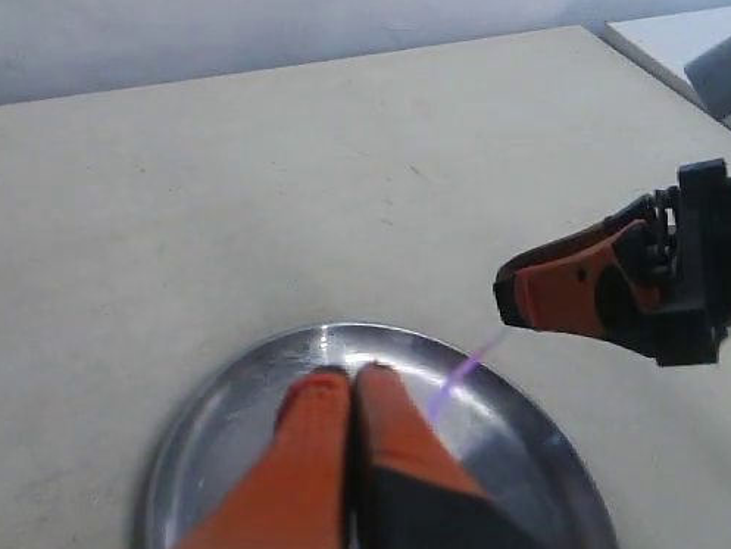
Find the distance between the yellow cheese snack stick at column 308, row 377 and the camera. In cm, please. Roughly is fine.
Not visible.
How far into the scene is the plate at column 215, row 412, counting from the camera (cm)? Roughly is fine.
42 centimetres.
